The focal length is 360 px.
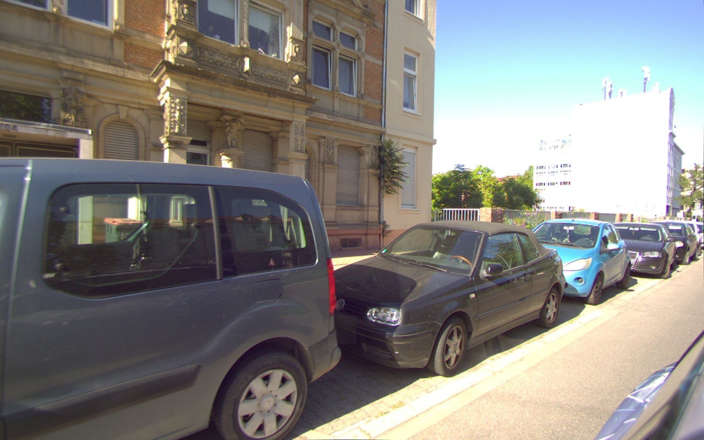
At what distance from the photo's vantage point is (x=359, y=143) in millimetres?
12958

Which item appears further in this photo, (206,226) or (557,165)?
(557,165)

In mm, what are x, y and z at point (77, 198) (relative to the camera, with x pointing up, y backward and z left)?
(77, -1722, 1278)

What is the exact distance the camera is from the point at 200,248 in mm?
2118

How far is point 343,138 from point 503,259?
29.0 feet

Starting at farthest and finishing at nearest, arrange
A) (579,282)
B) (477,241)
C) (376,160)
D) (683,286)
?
(376,160), (683,286), (579,282), (477,241)

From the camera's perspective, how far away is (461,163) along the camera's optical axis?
36.3m

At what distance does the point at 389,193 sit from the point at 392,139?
1932mm

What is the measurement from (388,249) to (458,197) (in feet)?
109

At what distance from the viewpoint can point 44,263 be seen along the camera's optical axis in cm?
163

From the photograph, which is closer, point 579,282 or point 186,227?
point 186,227

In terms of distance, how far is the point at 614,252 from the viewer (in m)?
7.05

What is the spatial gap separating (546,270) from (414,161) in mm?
10422

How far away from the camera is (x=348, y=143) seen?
42.3 feet

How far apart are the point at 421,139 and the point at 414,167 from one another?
112 centimetres

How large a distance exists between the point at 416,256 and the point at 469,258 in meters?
0.62

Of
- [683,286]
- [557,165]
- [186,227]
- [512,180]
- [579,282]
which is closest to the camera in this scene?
[186,227]

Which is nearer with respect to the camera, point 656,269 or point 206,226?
point 206,226

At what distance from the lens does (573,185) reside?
7569 centimetres

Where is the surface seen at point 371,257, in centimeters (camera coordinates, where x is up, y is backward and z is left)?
(-52, -466, -32)

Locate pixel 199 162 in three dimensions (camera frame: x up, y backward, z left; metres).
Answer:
(0.35, -2.46, 1.00)

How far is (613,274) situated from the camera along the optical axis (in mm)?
7155

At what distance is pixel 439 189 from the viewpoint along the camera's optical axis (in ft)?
128
